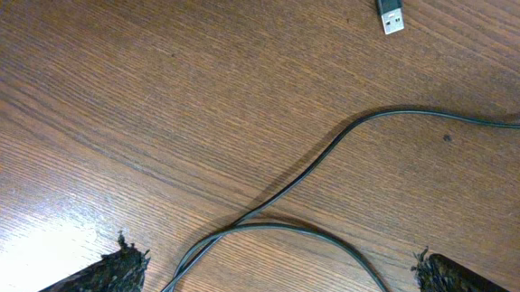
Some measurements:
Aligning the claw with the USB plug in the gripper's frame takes 7.2 centimetres to the right and 6.8 centimetres up.
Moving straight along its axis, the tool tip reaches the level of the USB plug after 14.4 centimetres.
